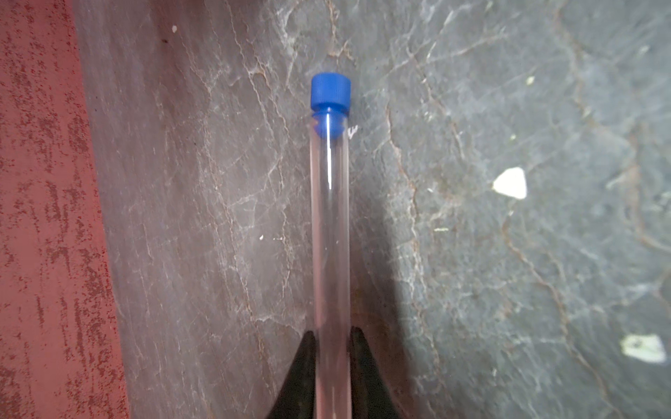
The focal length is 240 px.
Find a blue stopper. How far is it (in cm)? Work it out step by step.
Location: (332, 86)
Edges: (311, 92), (350, 94)
Size in pixels = √((350 − 311)² + (94 − 92)²) = 39 px
Physical size ≈ 1.5 cm
Distance = focal length × physical size ÷ size in pixels = 240 × 1.5 ÷ 39 = 9.2 cm
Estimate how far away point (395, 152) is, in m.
0.09
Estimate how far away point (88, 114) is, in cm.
33.5
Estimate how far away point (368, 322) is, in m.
0.10
